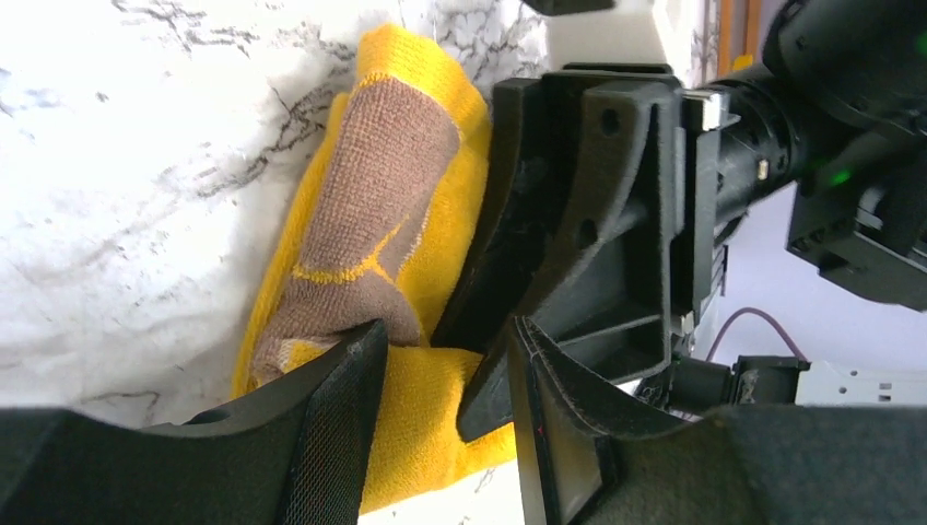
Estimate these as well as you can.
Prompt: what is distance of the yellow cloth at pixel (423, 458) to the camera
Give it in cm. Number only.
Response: 14.8

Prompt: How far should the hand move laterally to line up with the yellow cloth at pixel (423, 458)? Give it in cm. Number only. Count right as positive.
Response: -0.7

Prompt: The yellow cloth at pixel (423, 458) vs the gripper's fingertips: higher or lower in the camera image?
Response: lower

